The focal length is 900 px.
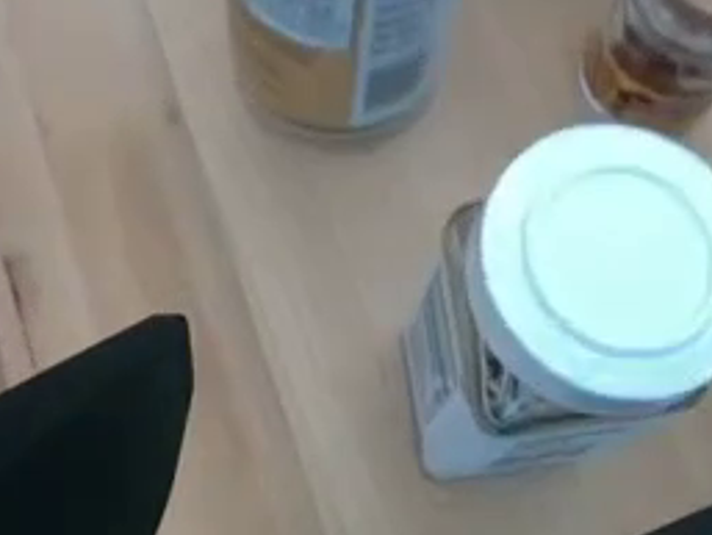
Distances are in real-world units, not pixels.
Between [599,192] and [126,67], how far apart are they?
0.333 meters

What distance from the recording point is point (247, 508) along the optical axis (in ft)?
1.197

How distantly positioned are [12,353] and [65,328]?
0.073 ft

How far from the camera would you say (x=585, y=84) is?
0.260m

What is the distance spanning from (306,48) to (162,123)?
0.226 meters

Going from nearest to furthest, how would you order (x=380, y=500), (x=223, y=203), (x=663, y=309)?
(x=663, y=309), (x=380, y=500), (x=223, y=203)

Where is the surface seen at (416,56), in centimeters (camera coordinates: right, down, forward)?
(1.5, -5.1, 21.6)

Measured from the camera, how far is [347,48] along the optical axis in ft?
0.665

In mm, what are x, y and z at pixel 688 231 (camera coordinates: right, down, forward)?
(52, -6, 136)

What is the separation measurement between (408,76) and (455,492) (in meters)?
0.105

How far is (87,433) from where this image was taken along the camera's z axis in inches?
3.29

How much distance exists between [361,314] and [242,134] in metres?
0.062

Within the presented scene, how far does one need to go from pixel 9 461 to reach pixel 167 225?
335 mm

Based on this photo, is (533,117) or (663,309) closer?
(663,309)

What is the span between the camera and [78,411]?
3.23 inches

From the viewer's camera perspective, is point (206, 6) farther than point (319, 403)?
Yes

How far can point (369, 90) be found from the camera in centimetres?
22.2

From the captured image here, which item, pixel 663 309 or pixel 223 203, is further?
pixel 223 203

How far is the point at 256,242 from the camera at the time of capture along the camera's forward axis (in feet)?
0.806

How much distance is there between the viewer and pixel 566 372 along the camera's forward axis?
0.129m

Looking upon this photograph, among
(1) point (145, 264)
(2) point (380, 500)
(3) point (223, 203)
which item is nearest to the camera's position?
(2) point (380, 500)

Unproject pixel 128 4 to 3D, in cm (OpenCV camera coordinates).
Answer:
(-10.9, -12.8, 43.7)

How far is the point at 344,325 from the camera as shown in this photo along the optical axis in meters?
0.239
